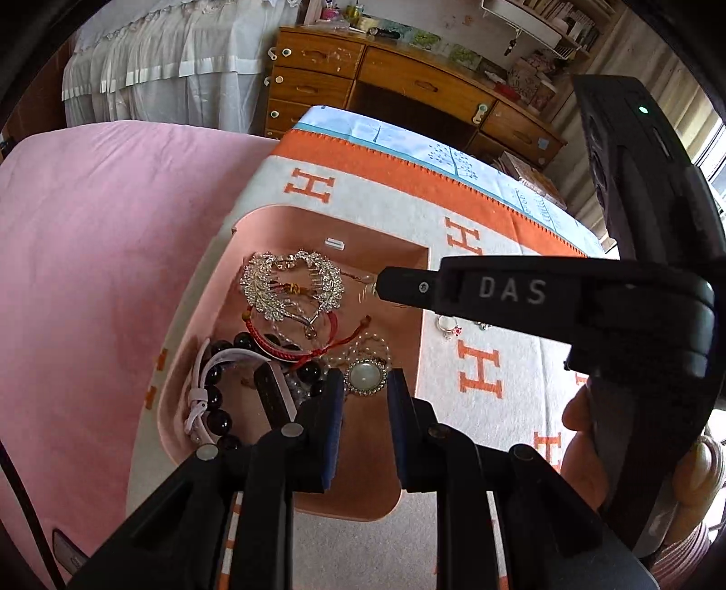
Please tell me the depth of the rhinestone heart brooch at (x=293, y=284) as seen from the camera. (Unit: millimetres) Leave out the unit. 194
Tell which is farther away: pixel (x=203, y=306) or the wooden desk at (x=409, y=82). wooden desk at (x=409, y=82)
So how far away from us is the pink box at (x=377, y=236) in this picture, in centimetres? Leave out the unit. 19.1
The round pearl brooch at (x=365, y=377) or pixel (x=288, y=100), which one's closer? round pearl brooch at (x=365, y=377)
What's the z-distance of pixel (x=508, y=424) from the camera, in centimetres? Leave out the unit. 19.7
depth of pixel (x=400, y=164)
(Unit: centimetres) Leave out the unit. 32.4
